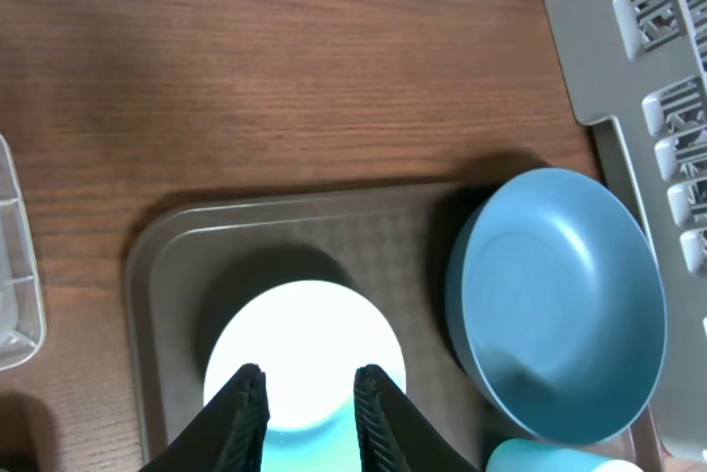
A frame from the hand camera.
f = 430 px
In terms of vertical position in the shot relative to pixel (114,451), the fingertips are further up.
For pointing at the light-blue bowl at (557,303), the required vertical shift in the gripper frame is down.
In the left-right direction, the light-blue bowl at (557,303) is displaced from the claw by 0.22 metres to the right.
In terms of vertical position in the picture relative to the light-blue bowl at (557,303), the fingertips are further down.
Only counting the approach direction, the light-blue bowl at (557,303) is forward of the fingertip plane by 0.23 metres.
